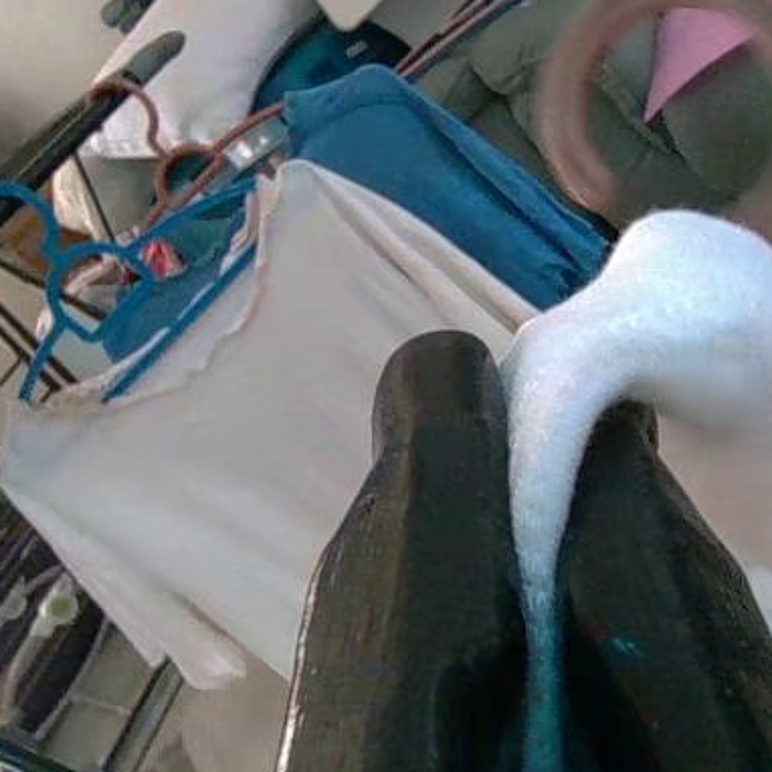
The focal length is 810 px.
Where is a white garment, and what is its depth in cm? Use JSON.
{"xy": [190, 496], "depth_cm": 70.5}
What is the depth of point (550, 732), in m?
0.06
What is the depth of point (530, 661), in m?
0.06
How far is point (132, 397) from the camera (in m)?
0.68
